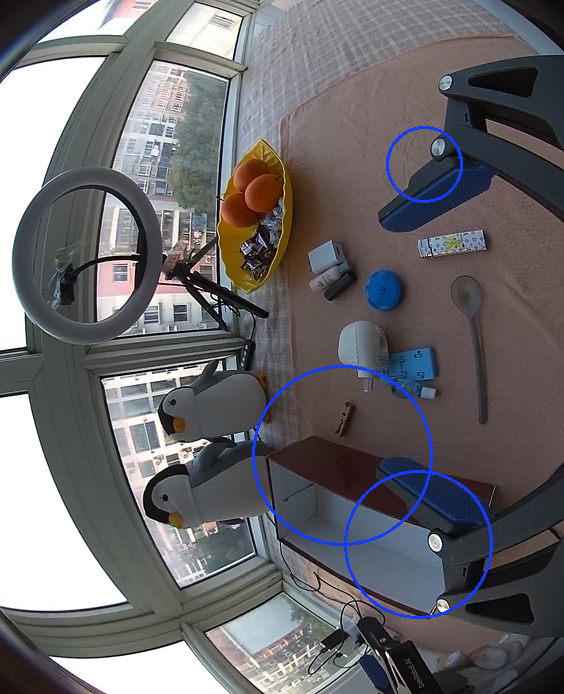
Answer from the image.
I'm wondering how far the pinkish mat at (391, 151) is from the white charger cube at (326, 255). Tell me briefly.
Just about 0.180 m.

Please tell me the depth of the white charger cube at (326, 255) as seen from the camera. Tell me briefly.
Approximately 0.356 m.

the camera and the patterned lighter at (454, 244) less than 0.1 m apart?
No.

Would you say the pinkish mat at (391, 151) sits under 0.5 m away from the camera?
Yes.

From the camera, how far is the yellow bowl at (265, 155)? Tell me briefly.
About 0.422 m.

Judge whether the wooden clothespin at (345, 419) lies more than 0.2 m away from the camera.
Yes.

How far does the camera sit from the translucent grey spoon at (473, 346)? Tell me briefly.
About 0.248 m.

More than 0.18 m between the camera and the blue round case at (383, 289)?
Yes.

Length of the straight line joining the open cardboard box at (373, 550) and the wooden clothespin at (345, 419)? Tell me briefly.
Estimated: 0.247 m.

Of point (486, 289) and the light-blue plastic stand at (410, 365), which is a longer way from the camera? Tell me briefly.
That's the light-blue plastic stand at (410, 365).

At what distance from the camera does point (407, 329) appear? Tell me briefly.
0.308 m, roughly.

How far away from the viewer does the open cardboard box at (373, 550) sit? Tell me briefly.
About 0.343 m from the camera.

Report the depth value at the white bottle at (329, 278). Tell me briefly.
I'd estimate 0.364 m.

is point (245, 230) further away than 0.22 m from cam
Yes.

